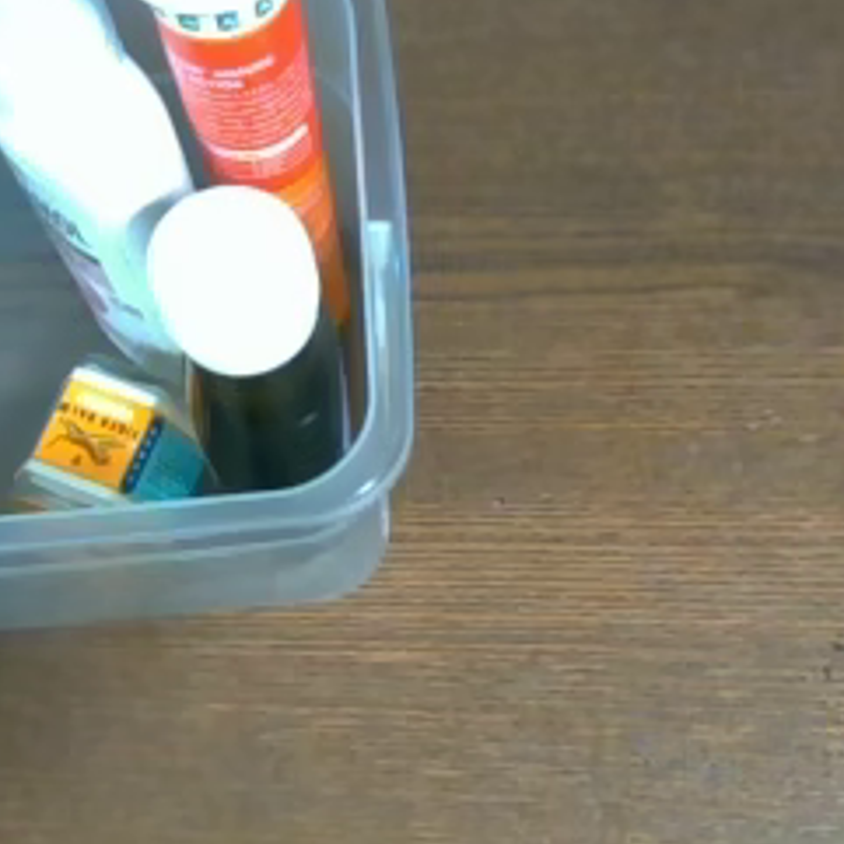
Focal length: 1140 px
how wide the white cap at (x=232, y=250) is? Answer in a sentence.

The physical width of the white cap at (x=232, y=250) comes out to 0.030 metres.

